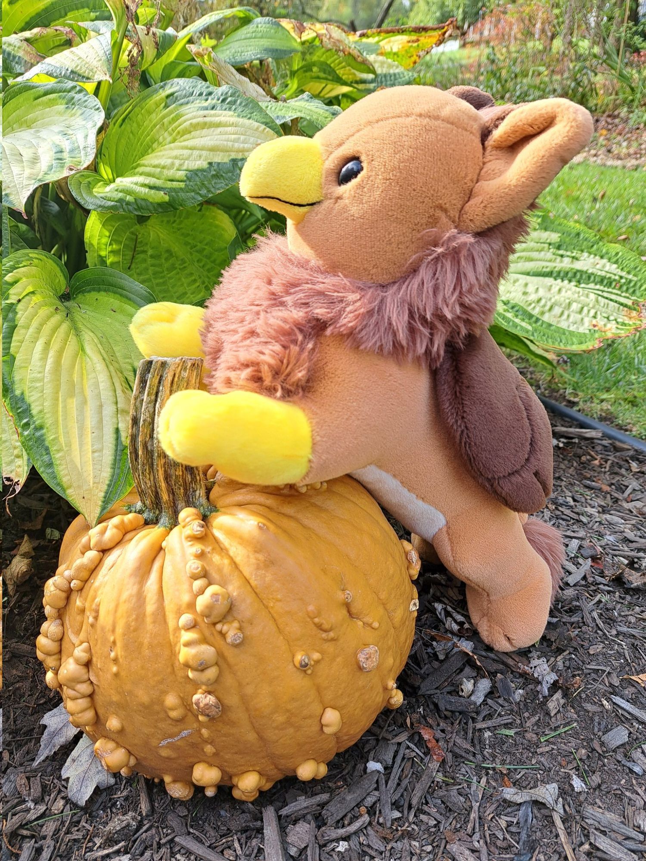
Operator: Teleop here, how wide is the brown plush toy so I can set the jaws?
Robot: Approx. 7.4 inches.
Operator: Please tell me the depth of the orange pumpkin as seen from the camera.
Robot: Approx. 20.5 inches.
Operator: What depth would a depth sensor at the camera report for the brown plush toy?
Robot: Approx. 20.5 inches.
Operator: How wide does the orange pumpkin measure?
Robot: Approx. 8.0 inches.
